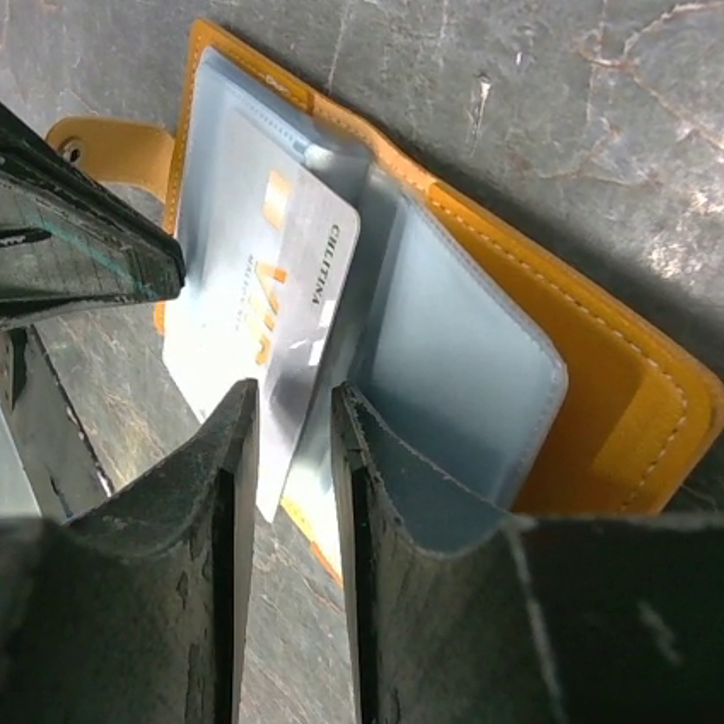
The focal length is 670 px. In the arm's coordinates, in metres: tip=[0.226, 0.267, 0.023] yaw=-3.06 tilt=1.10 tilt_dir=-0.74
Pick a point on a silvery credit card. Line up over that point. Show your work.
Silvery credit card: pixel (265, 233)
Going straight down, the gripper lands at: (293, 395)
Offset right in the picture ≈ -0.006 m
Offset up in the picture ≈ 0.036 m
Picture right, in the arm's axes = (cos(yaw), sin(yaw)) = (cos(-3.06), sin(-3.06)) = (-0.997, -0.082)
Picture up, in the arm's axes = (-sin(yaw), cos(yaw)) = (0.082, -0.997)
Move = offset right * picture right + offset up * picture up = -0.006 * (-0.997, -0.082) + 0.036 * (0.082, -0.997) = (0.009, -0.035) m
New position = tip + move = (0.226, 0.267) + (0.009, -0.035) = (0.235, 0.232) m
Length of the move = sqrt(0.009^2 + (-0.035)^2) = 0.036 m
Lined up already (within 0.02 m)? 0.036 >= 0.02, so no
